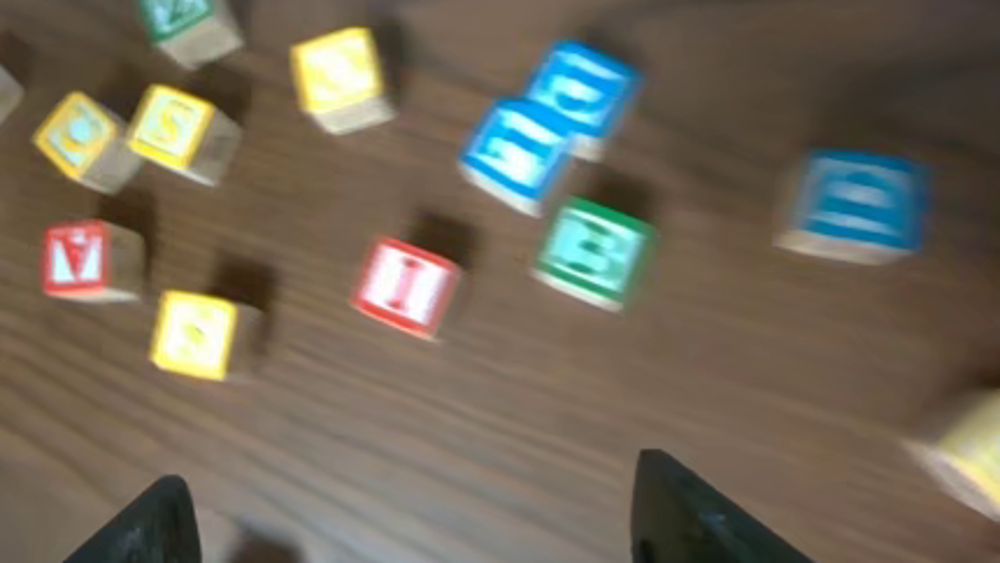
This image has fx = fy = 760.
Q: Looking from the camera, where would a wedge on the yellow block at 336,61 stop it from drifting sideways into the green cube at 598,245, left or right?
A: right
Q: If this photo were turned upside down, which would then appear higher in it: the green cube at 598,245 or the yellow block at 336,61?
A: the green cube
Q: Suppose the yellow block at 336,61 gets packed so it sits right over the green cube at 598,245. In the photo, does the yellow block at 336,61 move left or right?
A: right
